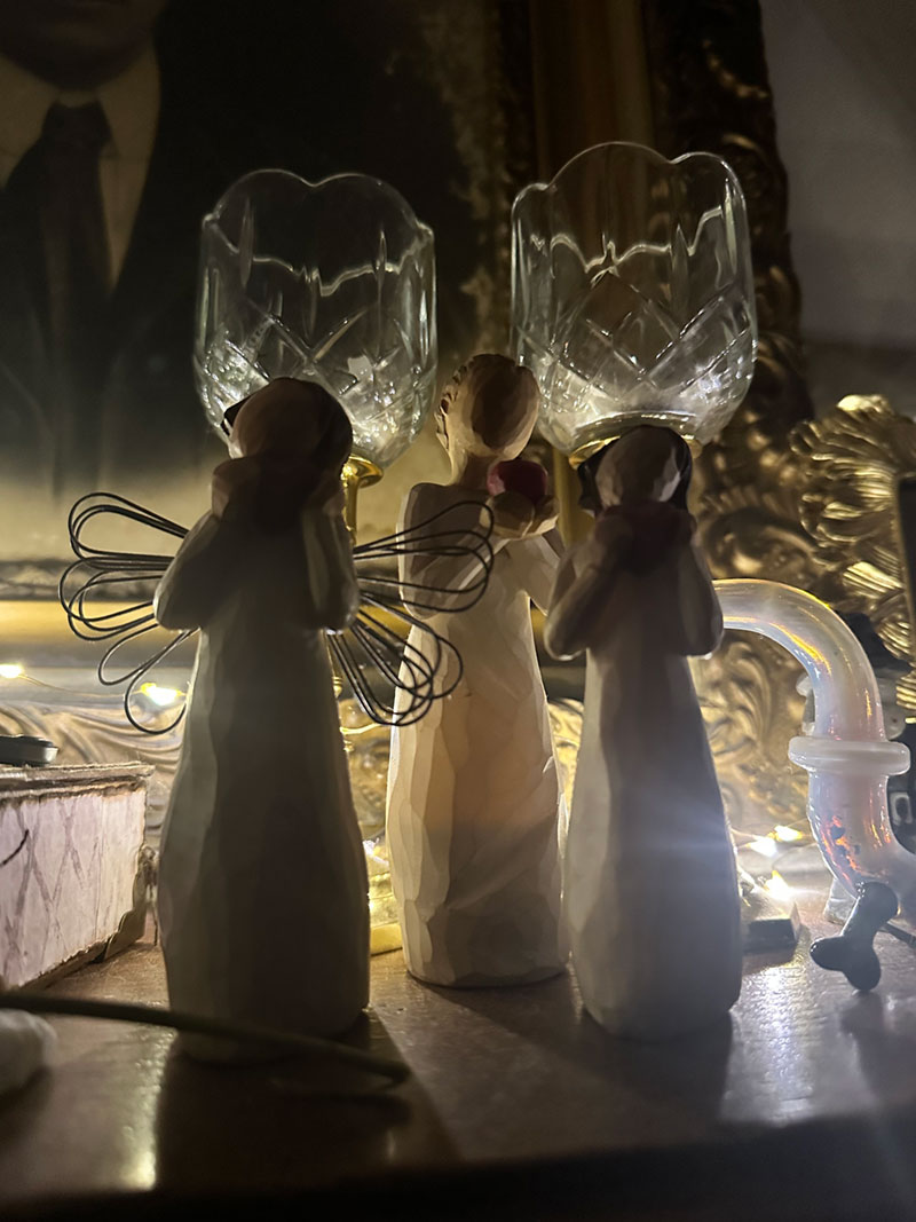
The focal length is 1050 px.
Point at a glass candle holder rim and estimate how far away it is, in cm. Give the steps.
Pixel: (632, 148)
Edges: (516, 195), (721, 158)
Span in the image = √((721 − 516)² + (195 − 158)²) = 208 px
Real span ≈ 5.9 cm
Depth = focal length × real span ÷ span in the image = 1050 × 5.9 ÷ 208 = 29.8 cm
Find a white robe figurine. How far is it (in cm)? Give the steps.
Pixel: (268, 741)
Edges: (249, 1054), (273, 384)
Span in the image = √((273 − 249)² + (1054 − 384)²) = 670 px
Real span ≈ 12.2 cm
Depth = focal length × real span ÷ span in the image = 1050 × 12.2 ÷ 670 = 19.1 cm
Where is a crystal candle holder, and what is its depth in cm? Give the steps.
Pixel: (634, 296)
Edges: (634, 144), (634, 423)
Span in the image = 423 − 144 = 279 px
Real span ≈ 7.4 cm
Depth = focal length × real span ÷ span in the image = 1050 × 7.4 ÷ 279 = 27.8 cm
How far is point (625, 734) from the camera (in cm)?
19.8
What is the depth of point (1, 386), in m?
0.360
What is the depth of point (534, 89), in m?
0.420
